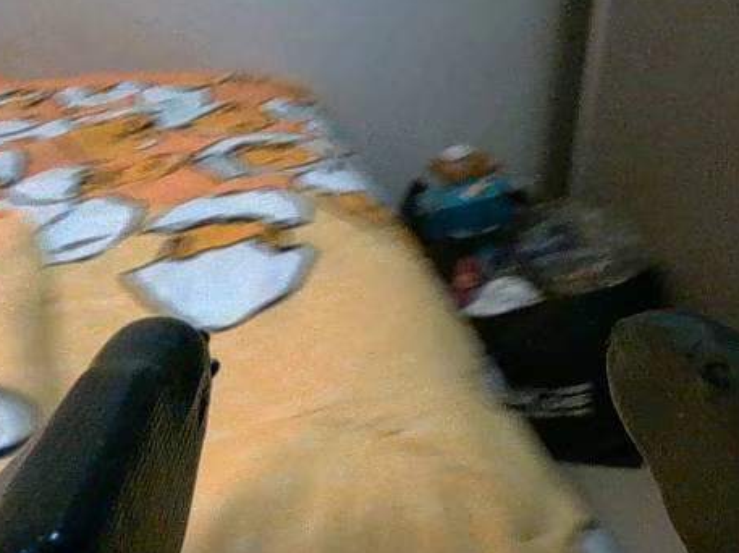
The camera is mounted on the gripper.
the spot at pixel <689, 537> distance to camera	85 mm
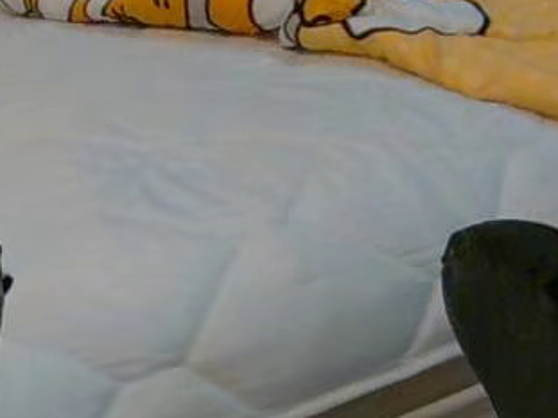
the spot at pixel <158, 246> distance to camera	422 mm
